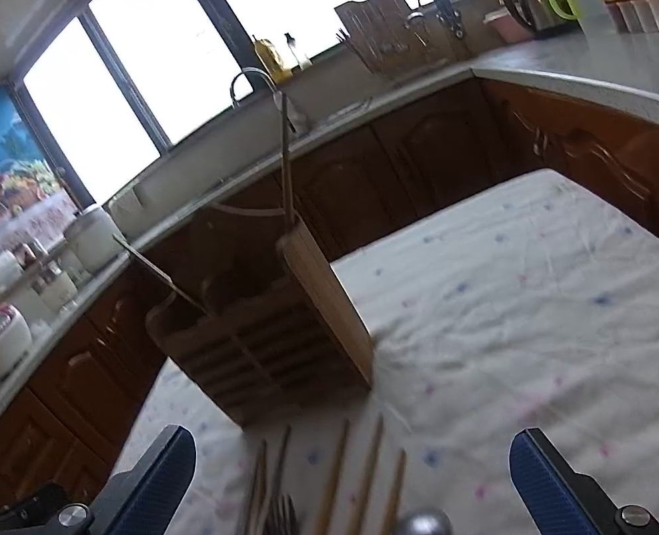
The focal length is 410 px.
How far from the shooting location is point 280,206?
1.36 metres

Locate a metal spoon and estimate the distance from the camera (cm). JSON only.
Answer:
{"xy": [421, 531], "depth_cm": 18.8}

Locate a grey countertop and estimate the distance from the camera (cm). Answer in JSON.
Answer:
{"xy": [641, 78], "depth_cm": 33.0}

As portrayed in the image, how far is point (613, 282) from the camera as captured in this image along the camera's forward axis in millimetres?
263

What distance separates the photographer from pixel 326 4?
164.6 cm

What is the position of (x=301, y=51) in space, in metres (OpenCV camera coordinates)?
(-0.135, -0.977, 1.667)

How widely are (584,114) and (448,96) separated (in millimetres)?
710

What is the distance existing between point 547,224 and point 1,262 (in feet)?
6.69

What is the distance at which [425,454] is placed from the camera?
0.24 meters

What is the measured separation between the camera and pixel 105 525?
62 mm

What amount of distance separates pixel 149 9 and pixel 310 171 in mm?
1459

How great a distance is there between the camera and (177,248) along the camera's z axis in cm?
148.3

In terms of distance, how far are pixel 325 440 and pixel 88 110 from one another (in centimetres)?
244.8

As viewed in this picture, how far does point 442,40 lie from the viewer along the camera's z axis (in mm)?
1371

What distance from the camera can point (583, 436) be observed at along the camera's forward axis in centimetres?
18.5

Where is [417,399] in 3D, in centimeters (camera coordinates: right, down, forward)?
(6.4, 9.5, 28.2)

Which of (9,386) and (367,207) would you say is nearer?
(9,386)

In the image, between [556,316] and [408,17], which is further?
[408,17]

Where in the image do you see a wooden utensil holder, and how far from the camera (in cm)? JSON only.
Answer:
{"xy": [267, 338], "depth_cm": 30.9}

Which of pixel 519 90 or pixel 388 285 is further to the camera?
pixel 519 90
